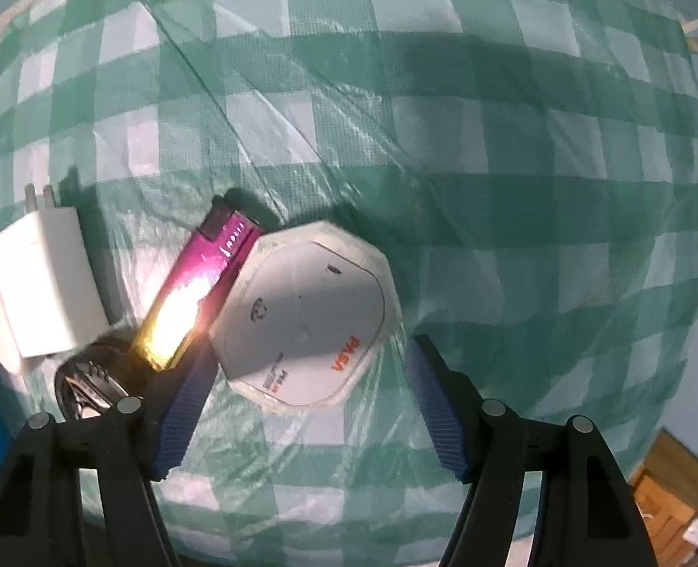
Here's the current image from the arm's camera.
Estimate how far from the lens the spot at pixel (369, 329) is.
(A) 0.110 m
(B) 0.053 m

(A)

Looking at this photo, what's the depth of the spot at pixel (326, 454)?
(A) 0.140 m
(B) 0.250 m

(A)

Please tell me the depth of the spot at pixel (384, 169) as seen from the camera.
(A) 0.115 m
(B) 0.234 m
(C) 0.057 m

(A)

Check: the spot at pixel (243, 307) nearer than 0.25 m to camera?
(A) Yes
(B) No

(A)

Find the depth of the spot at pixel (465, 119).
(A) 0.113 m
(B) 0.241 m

(A)

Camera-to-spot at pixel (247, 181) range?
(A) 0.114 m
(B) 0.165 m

(A)

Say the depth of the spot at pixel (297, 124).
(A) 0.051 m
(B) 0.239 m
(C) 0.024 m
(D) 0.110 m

(D)

